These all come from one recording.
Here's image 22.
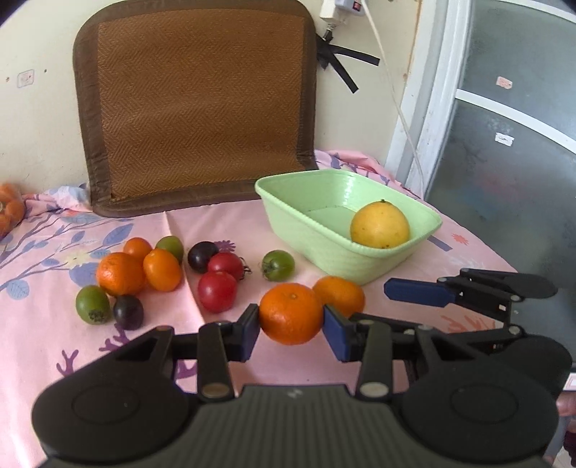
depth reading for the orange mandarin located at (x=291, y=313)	127 mm
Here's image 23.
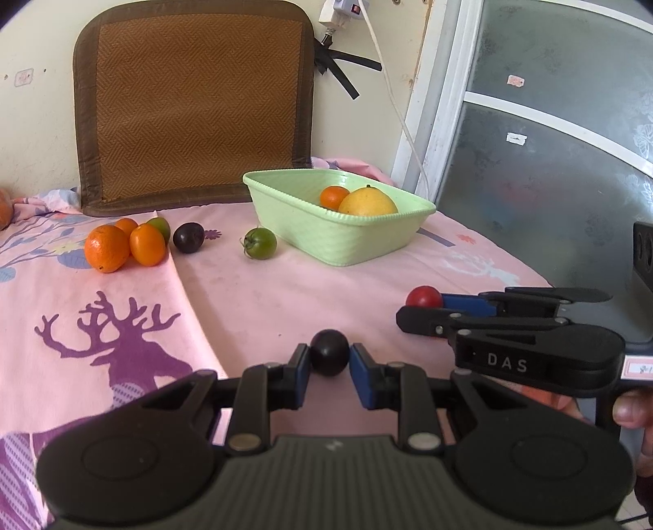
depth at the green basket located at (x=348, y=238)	250 mm
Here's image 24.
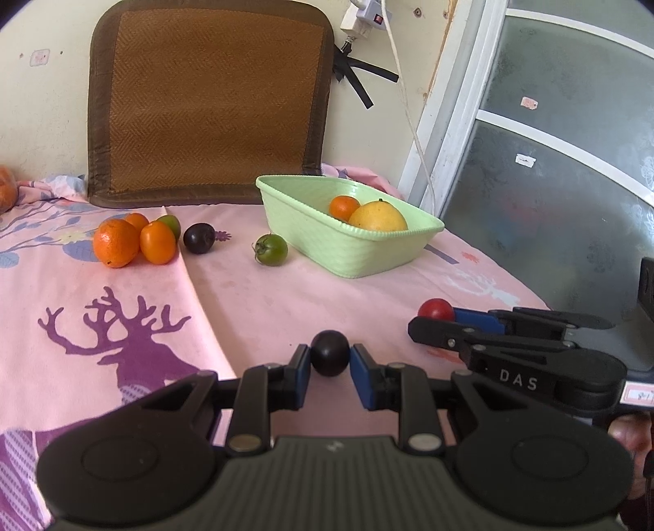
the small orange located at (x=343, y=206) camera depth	388 mm
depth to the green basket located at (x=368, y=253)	259 mm
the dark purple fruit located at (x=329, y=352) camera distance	151 mm
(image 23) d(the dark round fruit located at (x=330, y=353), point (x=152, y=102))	432 mm
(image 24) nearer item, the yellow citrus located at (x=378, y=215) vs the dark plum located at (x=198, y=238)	the dark plum
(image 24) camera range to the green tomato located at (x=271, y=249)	252 mm
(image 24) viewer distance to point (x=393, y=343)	217 mm
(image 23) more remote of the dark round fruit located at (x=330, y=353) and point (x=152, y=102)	point (x=152, y=102)
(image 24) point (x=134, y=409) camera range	63 mm
